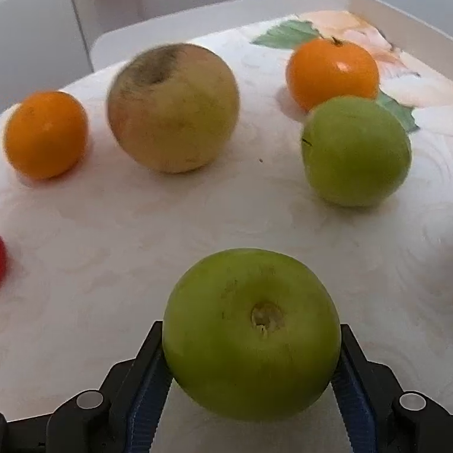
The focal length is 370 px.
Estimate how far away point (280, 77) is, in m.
0.26
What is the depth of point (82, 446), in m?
0.06
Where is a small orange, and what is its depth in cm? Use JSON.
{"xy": [325, 69], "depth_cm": 19.4}
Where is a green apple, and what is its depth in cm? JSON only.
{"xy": [249, 321], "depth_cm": 8.7}
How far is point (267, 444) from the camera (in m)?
0.12
